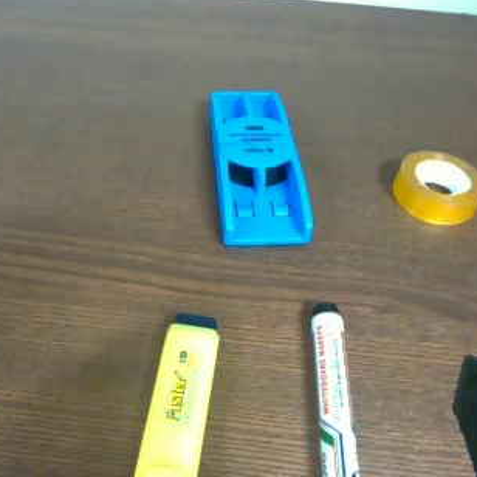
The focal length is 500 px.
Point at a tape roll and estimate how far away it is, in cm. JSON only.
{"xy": [440, 188], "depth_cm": 33.9}
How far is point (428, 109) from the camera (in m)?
0.429
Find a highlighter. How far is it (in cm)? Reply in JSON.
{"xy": [177, 411], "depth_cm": 21.8}
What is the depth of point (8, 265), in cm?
28.6
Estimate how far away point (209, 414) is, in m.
0.231
